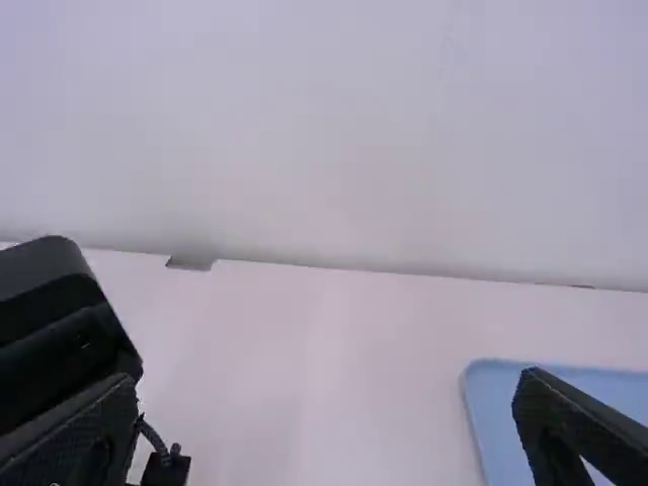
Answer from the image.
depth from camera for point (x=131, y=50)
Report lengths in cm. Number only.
46.3
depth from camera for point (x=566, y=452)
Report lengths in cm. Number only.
8.0
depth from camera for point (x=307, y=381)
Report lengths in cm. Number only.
41.1
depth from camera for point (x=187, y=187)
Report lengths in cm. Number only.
55.1
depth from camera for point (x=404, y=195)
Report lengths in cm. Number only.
53.0
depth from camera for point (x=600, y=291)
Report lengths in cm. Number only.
56.1
